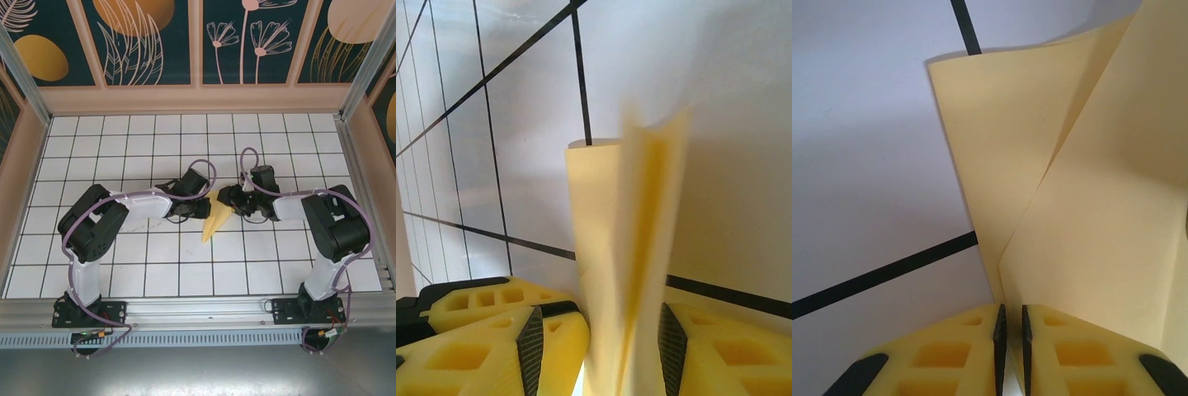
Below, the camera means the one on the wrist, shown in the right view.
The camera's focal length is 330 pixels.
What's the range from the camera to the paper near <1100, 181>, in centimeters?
Approx. 10.0 cm
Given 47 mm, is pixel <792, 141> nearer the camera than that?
Nope
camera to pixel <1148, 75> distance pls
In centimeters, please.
Approx. 10.6 cm
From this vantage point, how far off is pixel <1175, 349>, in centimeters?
Approx. 10.7 cm
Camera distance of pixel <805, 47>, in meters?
Approx. 0.080 m
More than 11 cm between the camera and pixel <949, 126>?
Nope
